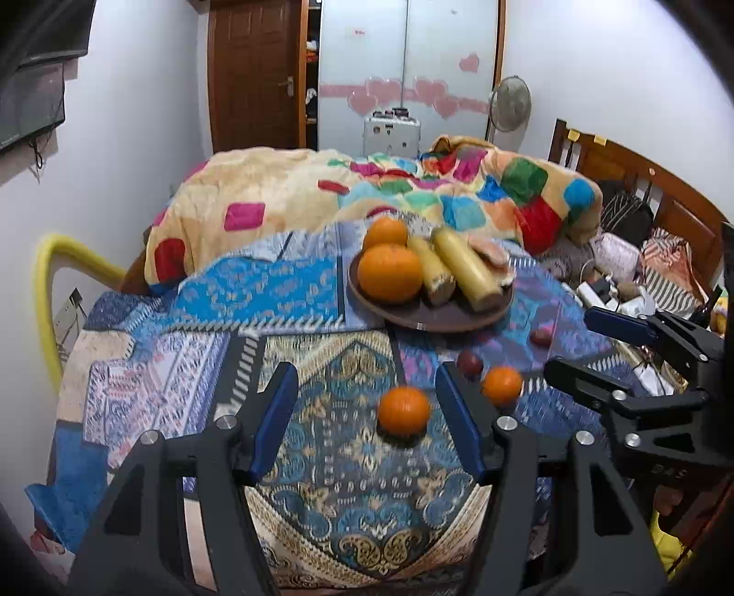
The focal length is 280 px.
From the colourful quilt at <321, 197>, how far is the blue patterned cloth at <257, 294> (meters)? 0.36 meters.
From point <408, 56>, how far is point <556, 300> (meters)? 2.09 meters.
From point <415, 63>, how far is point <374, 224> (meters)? 2.03 meters.
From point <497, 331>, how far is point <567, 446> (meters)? 0.23 meters.
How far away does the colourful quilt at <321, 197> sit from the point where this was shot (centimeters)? 60 centimeters.
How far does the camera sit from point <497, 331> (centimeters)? 27 centimeters.
